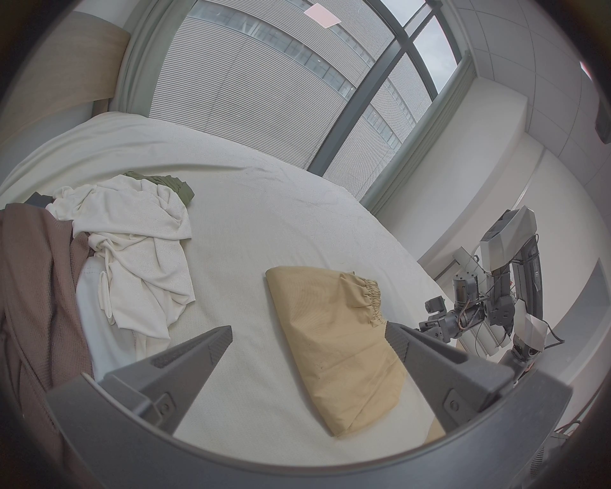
From the camera, how far is pixel (394,205)? It's 189.1 centimeters away.
Range to pixel (169,150)? Maybe 40.0 centimeters.
How far back from the lens is pixel (303,133)? The camera is 118.1 centimeters from pixel (303,133).
Which is nearer in depth, pixel (247,383) or pixel (410,343)? Pixel (410,343).
If you measured straight from pixel (247,383) to pixel (410,343) with a ruler, what would you get? Best guess: 17.6 centimeters.
In three-dimensional space, how far apart are pixel (169,150) and pixel (346,325)? Best guess: 70.2 centimeters.
Straight-line distance, pixel (303,133) to pixel (334,168)? Roughly 42.7 centimeters in a straight line.
